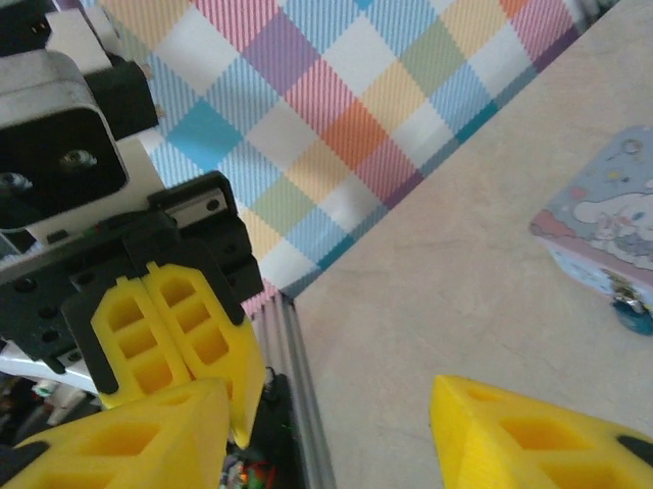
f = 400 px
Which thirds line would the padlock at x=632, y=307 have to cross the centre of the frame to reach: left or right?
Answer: left
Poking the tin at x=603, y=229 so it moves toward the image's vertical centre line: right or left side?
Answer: right
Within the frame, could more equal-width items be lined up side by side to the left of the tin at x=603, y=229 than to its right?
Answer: yes
